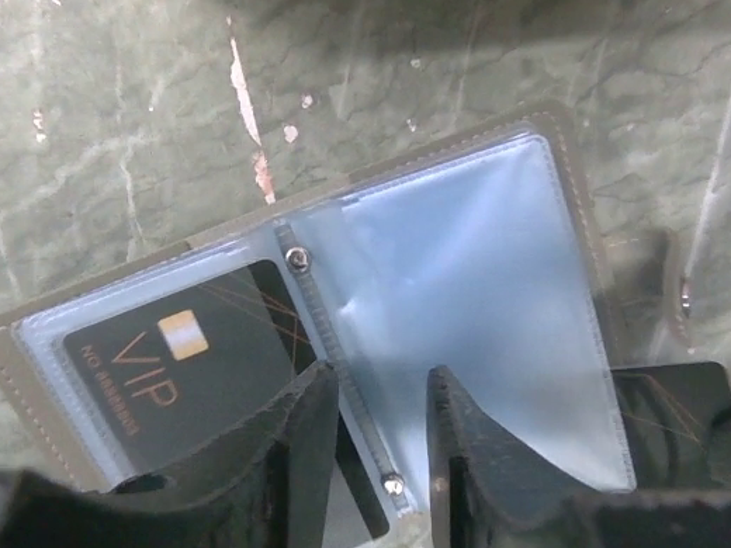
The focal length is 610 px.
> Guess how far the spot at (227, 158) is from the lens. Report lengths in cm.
About 15.6 cm.
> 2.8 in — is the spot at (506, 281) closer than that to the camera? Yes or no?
No.
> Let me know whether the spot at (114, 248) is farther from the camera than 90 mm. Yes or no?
Yes.
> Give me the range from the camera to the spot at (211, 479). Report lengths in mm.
Looks like 77 mm.
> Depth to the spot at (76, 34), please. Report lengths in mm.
Somewhere near 147 mm.
